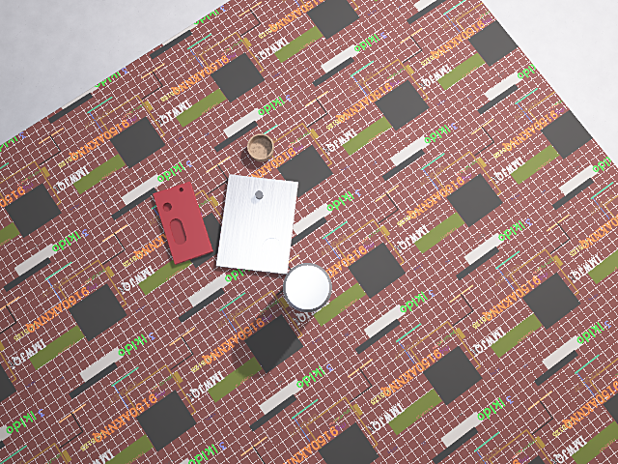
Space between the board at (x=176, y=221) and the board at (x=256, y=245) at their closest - 9 mm
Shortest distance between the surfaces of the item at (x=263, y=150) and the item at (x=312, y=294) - 186 mm
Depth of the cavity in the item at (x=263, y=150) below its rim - 14 mm
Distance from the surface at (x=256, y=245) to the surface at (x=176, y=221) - 134 mm
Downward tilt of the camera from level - 82 deg
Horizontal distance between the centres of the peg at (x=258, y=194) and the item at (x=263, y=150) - 79 mm
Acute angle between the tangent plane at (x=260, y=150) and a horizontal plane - 0 deg
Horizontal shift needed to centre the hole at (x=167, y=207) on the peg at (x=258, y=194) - 148 mm
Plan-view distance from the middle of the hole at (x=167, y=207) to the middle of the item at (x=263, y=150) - 177 mm
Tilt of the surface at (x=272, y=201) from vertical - 90 deg
